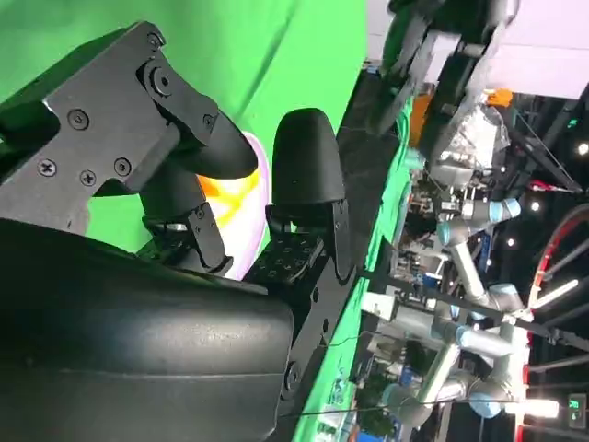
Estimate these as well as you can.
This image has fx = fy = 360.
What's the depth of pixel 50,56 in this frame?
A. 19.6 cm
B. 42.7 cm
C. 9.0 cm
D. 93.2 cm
A.
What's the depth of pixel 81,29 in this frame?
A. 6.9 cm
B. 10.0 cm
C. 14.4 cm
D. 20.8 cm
D.
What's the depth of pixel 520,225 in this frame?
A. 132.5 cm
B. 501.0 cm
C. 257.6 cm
B.
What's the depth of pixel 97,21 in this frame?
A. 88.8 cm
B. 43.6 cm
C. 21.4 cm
C.
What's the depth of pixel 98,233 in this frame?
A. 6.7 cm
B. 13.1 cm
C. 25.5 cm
C.
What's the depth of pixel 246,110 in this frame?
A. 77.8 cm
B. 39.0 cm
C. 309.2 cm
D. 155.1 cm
B.
